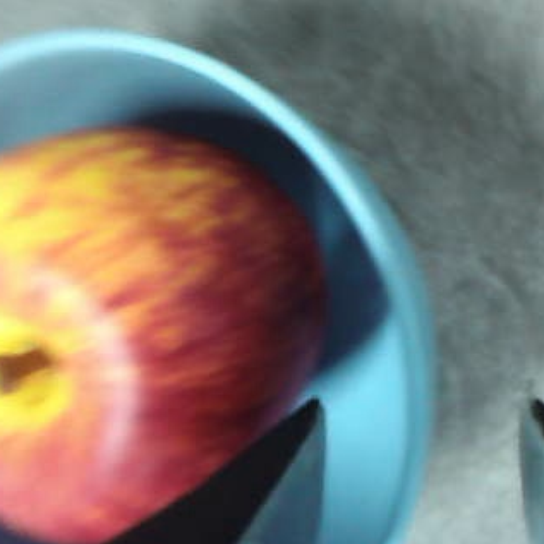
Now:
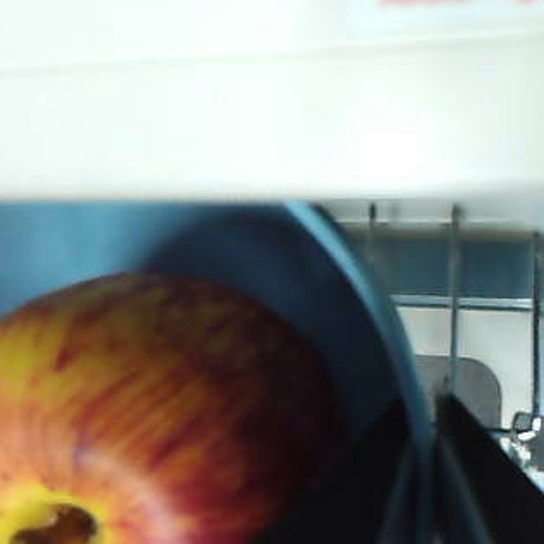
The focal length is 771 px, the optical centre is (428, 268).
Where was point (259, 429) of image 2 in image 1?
moved
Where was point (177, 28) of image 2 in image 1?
out of view
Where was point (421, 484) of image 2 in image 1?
on the gripper
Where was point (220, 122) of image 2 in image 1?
out of view
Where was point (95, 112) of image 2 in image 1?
out of view
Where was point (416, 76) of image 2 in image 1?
out of view
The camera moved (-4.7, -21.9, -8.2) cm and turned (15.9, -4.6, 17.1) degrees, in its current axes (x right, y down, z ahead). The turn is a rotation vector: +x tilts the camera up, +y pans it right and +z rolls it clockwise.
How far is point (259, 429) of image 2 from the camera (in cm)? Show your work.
Match in image 1: it moved, so can't triangulate
Depth by eye ~ 11.6 cm
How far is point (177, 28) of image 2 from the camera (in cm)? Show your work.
Match in image 1: out of view, so can't triangulate
Depth by eye ~ 7.0 cm
